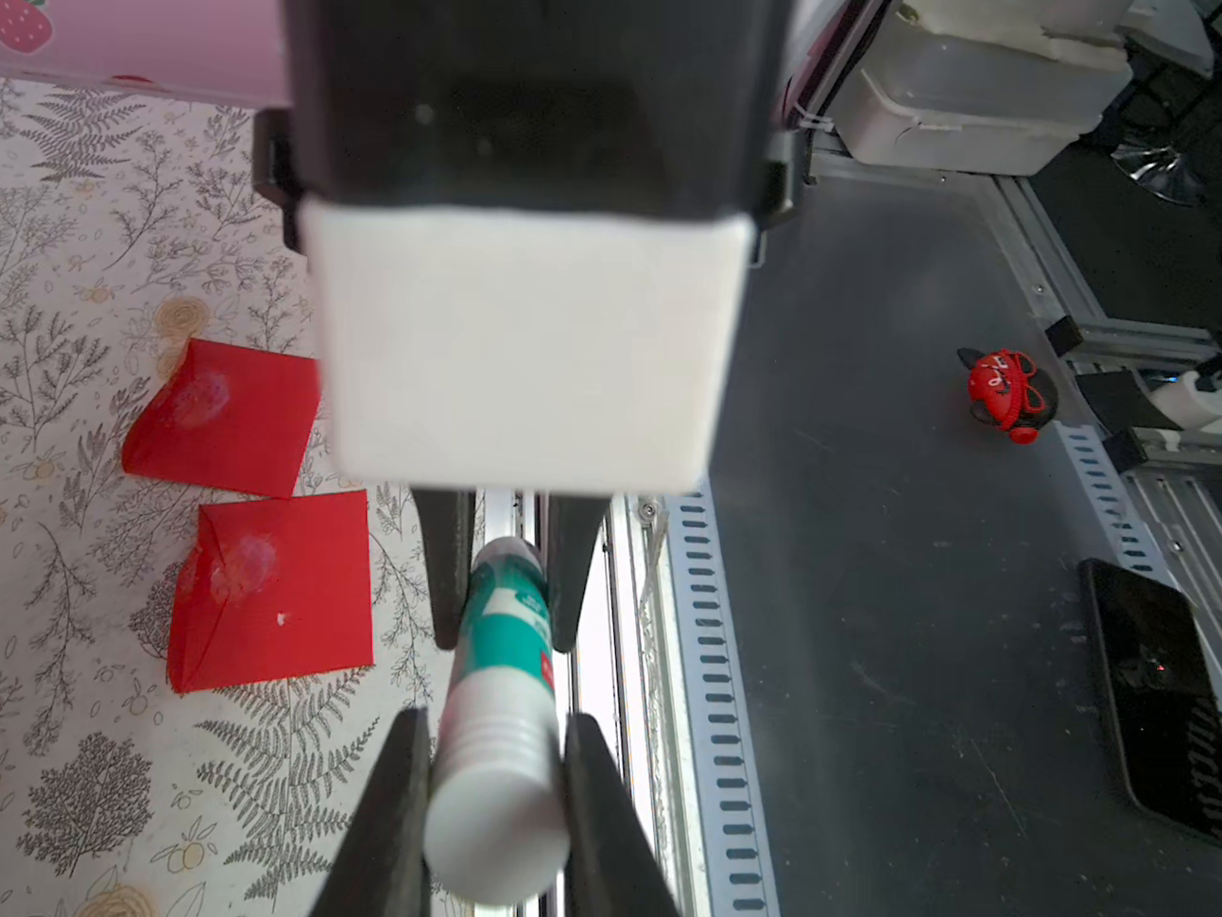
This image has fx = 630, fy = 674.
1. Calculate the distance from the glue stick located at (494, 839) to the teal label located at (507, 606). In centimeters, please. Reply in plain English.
In the real scene, the glue stick located at (494, 839) and the teal label located at (507, 606) are separated by 4 cm, point to point.
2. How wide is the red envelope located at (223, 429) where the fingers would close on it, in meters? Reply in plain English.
The physical width of the red envelope located at (223, 429) comes out to 0.11 m.
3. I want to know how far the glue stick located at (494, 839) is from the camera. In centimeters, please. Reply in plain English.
From the lens, the glue stick located at (494, 839) is about 8 cm away.
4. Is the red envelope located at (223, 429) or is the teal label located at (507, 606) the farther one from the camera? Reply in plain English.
Of the red envelope located at (223, 429) and the teal label located at (507, 606), the camera is farther from the red envelope.
